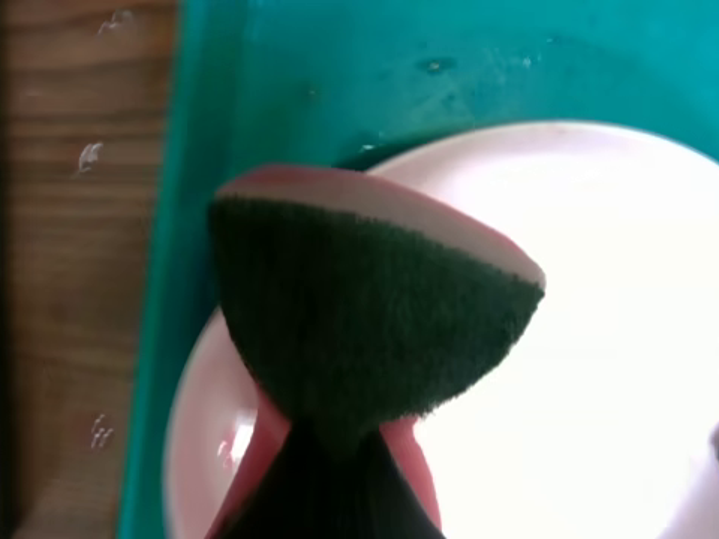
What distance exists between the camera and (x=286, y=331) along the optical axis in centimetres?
7.4

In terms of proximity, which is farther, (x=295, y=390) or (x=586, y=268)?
(x=586, y=268)

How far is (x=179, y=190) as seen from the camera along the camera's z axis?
13.9 centimetres

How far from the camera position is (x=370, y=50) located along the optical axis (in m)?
0.134

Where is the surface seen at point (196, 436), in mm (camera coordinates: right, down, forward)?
(-51, 52, 148)

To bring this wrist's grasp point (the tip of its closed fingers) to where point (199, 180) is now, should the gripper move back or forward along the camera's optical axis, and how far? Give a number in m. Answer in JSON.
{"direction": "forward", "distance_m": 0.044}

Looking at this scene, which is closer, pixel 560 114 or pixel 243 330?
pixel 243 330

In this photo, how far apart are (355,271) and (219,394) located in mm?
94

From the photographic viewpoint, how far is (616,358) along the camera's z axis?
15.6cm

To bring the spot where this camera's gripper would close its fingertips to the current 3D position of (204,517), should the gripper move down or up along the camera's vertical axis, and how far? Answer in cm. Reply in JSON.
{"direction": "down", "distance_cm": 4.9}

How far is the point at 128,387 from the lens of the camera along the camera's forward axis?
0.507 feet

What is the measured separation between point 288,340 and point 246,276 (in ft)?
0.039

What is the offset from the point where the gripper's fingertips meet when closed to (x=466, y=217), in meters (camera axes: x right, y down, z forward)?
(0.036, -0.048, 0.043)

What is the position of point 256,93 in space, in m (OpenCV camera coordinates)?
(-0.029, -0.049, 0.134)

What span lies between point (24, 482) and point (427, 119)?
0.180 metres

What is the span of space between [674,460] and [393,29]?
0.162 meters

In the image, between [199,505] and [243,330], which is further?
[199,505]

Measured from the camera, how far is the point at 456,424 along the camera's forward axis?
0.154 m

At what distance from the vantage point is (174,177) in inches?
5.45

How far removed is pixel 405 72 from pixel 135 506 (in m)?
0.164

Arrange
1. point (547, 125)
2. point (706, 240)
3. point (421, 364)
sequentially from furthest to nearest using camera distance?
point (706, 240), point (547, 125), point (421, 364)

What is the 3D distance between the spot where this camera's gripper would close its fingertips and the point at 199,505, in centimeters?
8.8

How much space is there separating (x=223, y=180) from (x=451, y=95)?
0.069 metres

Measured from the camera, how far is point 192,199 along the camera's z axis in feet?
0.459

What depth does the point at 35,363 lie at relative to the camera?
5.89 inches

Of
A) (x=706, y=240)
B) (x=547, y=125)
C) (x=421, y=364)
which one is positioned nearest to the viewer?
(x=421, y=364)

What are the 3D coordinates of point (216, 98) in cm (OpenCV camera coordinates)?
(-4.0, -4.8, 13.3)
